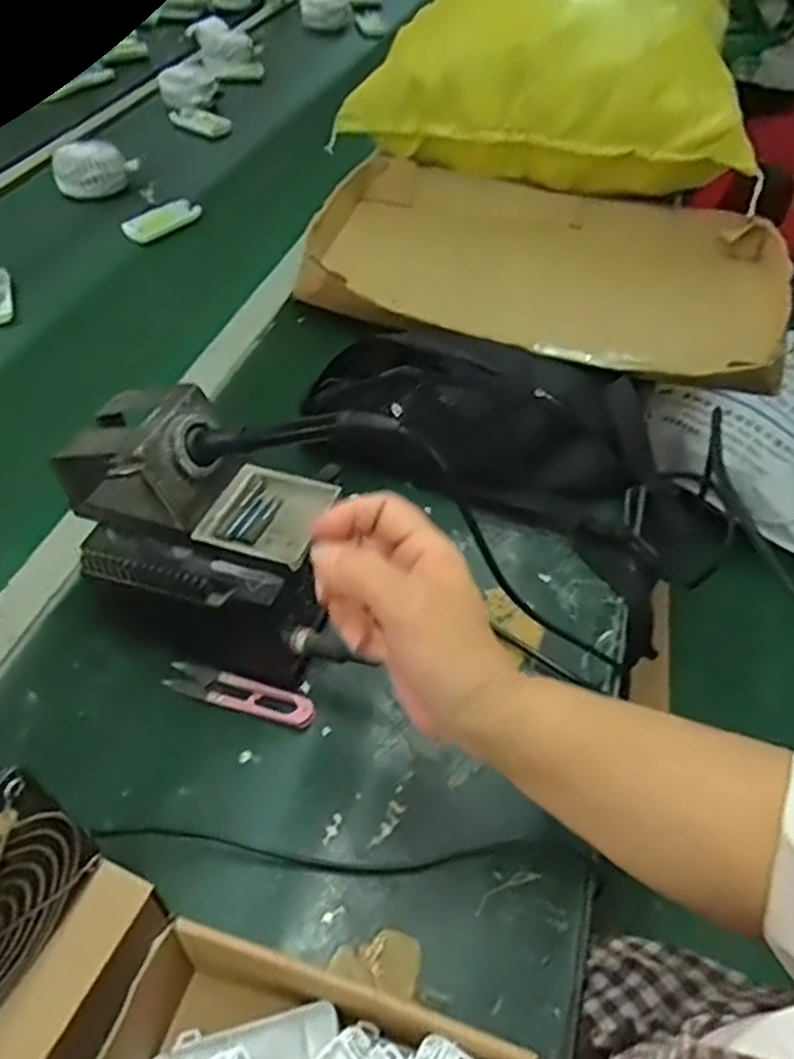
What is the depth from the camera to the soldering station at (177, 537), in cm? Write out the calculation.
Edges: (69, 441), (324, 624)
Physical size parallel to the image plane ≈ 20.4 cm
Size in pixels = sqrt((324 - 69)^2 + (624 - 441)^2) = 314 px
Focal length ≈ 740 px
Distance = focal length * physical size / size in pixels = 740 * 20.4 / 314 = 48.1 cm
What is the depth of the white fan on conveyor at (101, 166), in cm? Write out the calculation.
Edges: (51, 167), (139, 167)
Physical size parallel to the image plane ≈ 11.5 cm
Size in pixels = 139 - 51 = 88 px
Distance = focal length * physical size / size in pixels = 740 * 11.5 / 88 = 96.7 cm
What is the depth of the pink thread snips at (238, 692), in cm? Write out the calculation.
Edges: (163, 679), (312, 721)
Physical size parallel to the image plane ≈ 10.3 cm
Size in pixels = sqrt((312 - 163)^2 + (721 - 679)^2) = 155 px
Distance = focal length * physical size / size in pixels = 740 * 10.3 / 155 = 49.2 cm
